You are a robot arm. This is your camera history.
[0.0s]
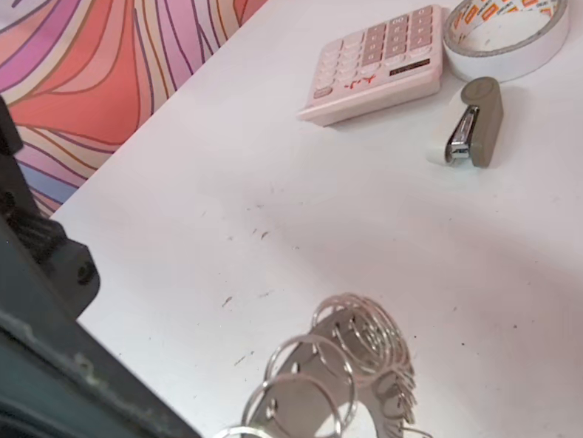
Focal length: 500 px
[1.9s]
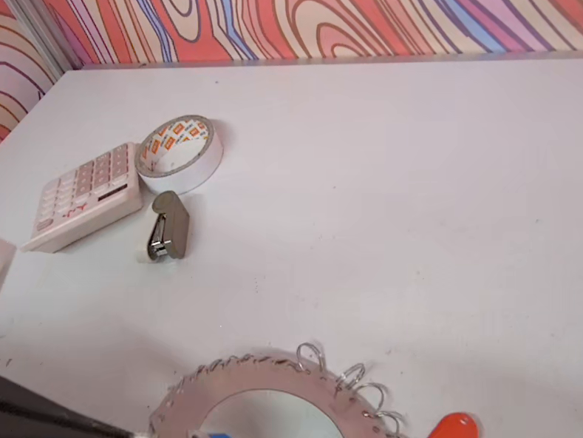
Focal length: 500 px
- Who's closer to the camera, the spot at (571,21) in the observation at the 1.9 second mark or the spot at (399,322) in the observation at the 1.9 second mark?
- The spot at (399,322) in the observation at the 1.9 second mark
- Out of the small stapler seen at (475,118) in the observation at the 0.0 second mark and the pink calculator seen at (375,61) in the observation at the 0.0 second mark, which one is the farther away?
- The pink calculator
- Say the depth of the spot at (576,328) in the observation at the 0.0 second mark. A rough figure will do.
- 282 mm
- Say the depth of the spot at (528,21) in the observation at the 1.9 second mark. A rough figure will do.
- 501 mm
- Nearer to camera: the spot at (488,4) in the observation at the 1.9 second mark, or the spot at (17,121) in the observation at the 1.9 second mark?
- The spot at (488,4) in the observation at the 1.9 second mark
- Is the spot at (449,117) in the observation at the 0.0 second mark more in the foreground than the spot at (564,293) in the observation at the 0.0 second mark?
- No
